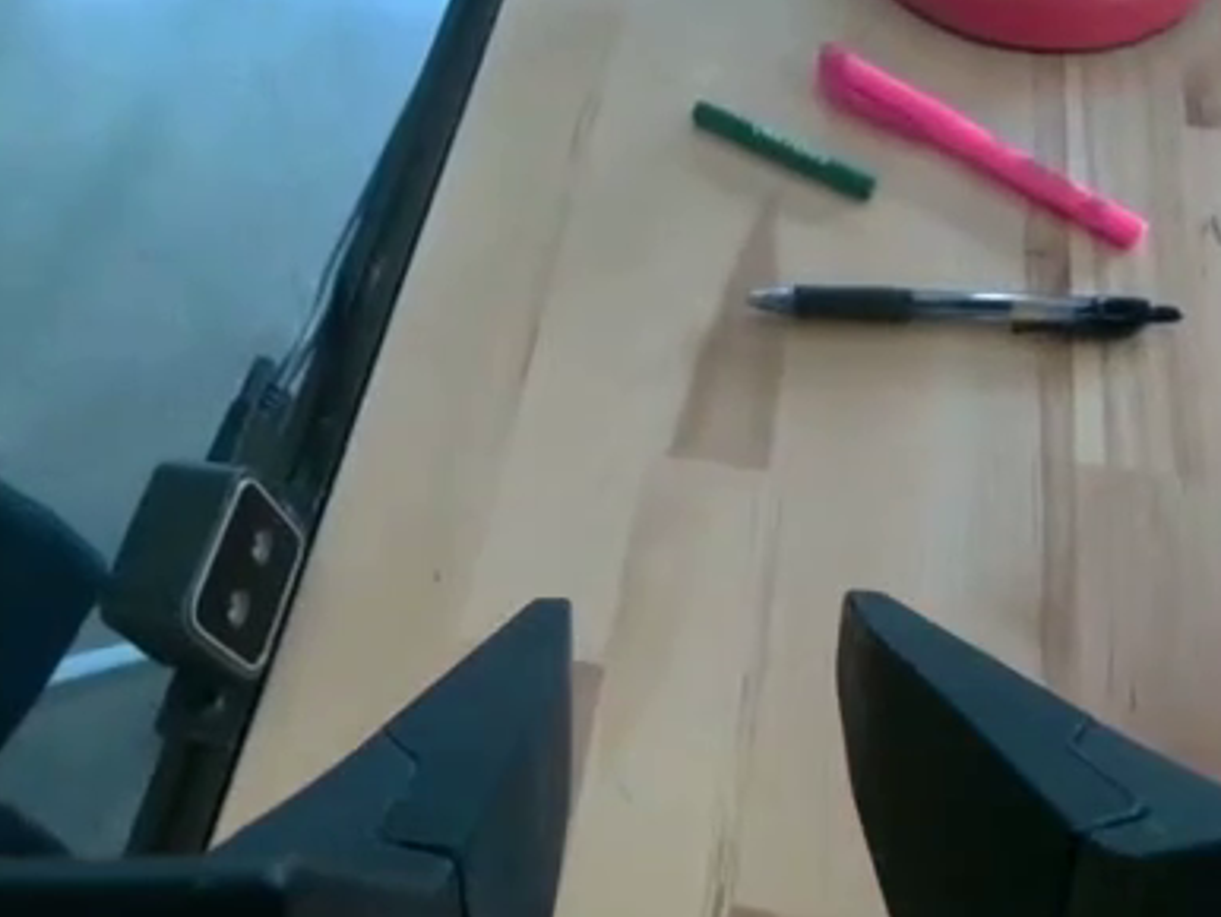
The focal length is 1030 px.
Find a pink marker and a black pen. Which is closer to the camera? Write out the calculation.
Pink marker: at (855, 83), depth ≈ 38.2 cm
Black pen: at (1108, 317), depth ≈ 33.1 cm
Depths: 33.1 < 38.2
Closer: black pen
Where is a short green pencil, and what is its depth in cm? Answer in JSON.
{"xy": [716, 121], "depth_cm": 37.9}
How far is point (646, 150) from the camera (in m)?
0.379
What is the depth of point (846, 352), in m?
0.336
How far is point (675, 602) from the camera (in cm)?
29.8
